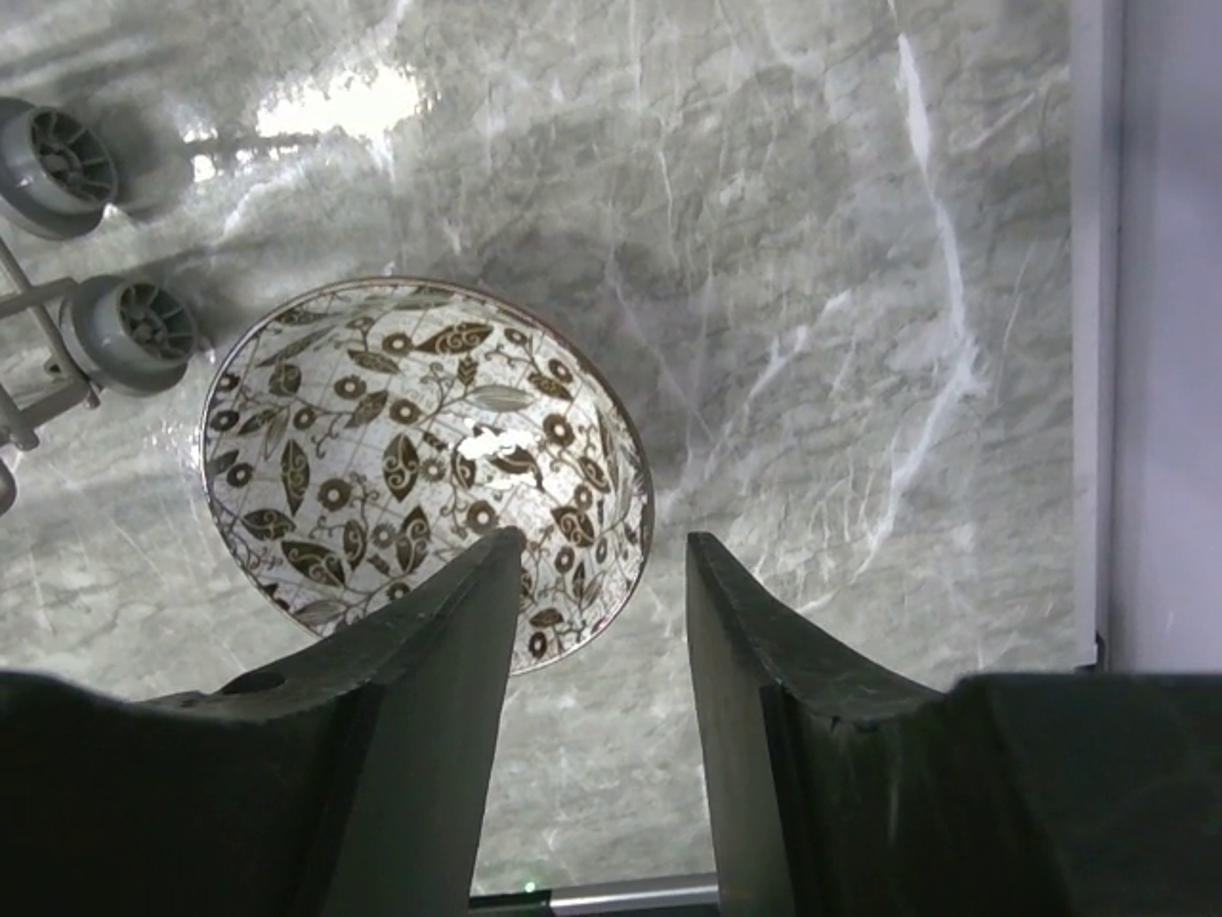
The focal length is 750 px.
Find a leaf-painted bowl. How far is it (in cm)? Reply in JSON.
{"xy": [392, 419], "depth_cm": 23.3}
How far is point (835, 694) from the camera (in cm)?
7.0
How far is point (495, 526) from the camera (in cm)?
24.4
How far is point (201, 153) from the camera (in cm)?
21.3
